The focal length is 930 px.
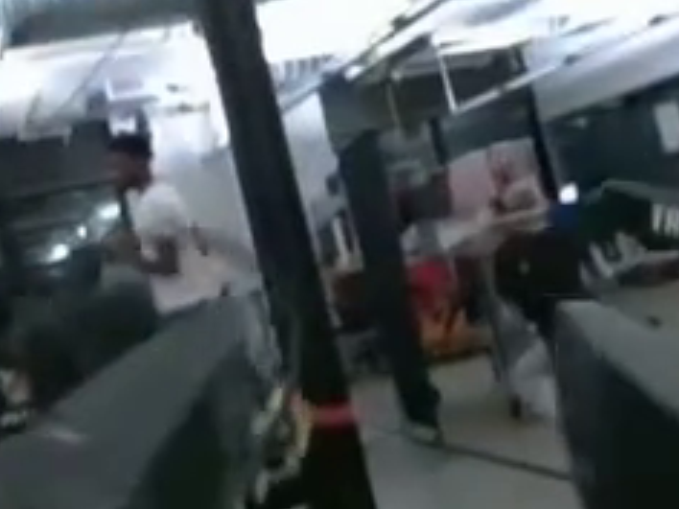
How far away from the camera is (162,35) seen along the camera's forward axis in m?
4.90

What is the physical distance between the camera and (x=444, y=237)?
516.1 centimetres

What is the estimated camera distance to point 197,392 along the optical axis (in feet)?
0.26

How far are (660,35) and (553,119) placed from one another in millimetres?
751

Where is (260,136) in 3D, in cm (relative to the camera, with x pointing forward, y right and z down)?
(68.5, -5.9, -8.8)

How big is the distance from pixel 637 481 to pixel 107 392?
48 mm

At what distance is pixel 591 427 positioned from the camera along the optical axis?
0.10 meters

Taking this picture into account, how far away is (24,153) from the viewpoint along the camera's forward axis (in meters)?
4.75

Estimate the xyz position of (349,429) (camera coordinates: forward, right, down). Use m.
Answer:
(0.695, 0.007, 0.127)

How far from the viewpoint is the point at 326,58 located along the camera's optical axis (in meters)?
5.07

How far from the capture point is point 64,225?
470.8cm

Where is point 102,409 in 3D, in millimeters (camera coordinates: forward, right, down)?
(76, -19, 12)

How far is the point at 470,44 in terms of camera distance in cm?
526.6

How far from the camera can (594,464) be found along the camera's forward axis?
97mm
